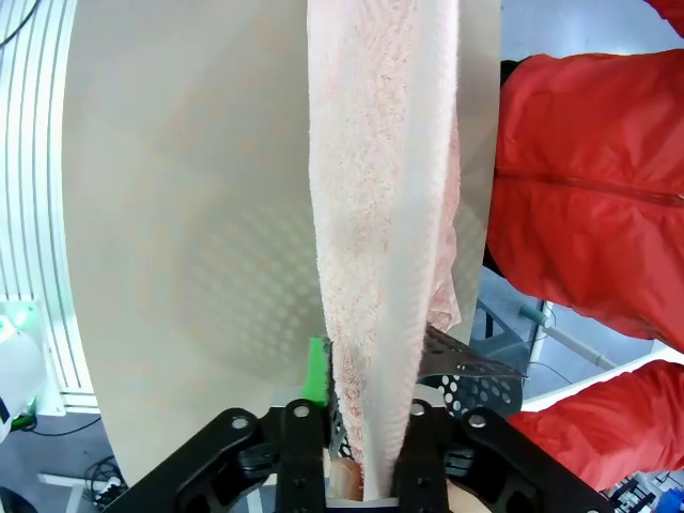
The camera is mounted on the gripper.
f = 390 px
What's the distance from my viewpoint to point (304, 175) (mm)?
470 mm
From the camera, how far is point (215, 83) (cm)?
40.8 cm
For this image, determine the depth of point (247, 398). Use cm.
53.3 cm
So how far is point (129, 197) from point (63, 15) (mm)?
382 mm
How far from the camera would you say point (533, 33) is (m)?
1.438 m
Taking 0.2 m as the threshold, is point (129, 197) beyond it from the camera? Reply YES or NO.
YES
